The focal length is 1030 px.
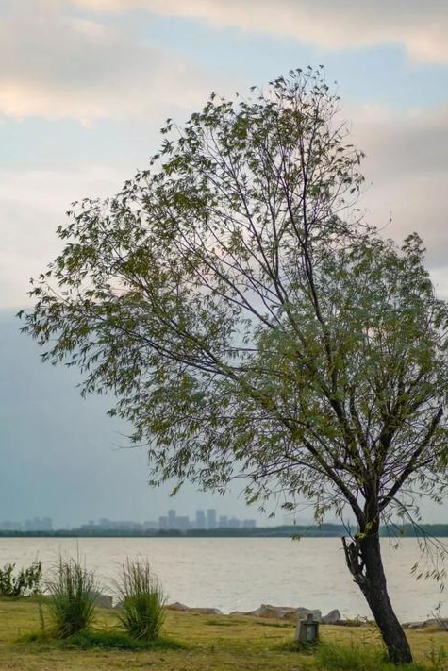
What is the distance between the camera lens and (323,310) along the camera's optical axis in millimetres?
14721

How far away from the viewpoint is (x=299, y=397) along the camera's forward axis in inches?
545

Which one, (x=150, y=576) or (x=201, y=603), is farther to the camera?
(x=201, y=603)

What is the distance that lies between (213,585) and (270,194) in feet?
139

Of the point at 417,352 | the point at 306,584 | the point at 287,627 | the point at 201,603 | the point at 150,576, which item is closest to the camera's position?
the point at 417,352

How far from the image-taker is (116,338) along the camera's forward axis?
1507cm

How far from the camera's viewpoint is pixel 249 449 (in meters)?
14.4

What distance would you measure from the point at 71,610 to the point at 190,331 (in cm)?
517

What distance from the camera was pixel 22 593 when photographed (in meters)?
25.6

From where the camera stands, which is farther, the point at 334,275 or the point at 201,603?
the point at 201,603

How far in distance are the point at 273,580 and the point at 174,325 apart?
47535 millimetres

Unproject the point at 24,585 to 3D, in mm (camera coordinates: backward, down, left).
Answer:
(-25599, 6172, 4938)

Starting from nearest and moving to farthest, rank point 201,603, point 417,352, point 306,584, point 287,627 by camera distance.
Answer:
point 417,352 → point 287,627 → point 201,603 → point 306,584

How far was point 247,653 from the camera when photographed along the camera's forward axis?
1643cm

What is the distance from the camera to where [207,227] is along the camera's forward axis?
15.4m

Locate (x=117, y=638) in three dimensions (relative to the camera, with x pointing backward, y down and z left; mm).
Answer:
(-16126, 4712, 1658)

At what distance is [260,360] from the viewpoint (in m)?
14.3

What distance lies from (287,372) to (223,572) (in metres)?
59.7

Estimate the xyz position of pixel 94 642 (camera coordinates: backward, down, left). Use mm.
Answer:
(-15982, 4727, 1992)

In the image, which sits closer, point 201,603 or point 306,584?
point 201,603

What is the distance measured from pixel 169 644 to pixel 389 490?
4453 mm

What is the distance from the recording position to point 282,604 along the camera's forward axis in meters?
41.0

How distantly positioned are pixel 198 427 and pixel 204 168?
12.8 feet
